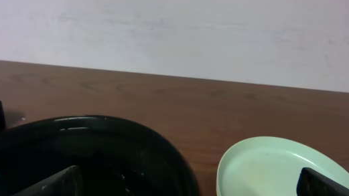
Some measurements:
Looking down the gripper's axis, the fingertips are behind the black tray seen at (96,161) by 189 mm.
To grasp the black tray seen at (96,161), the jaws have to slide left.
